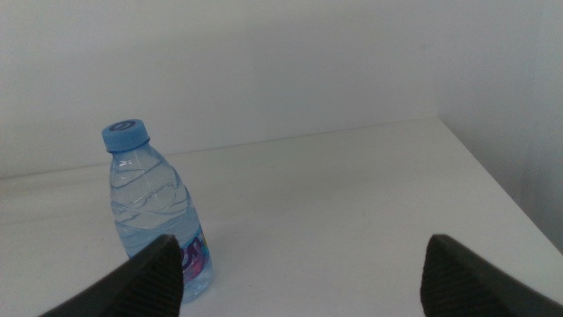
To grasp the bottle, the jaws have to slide left.
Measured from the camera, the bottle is 31.4 cm away.
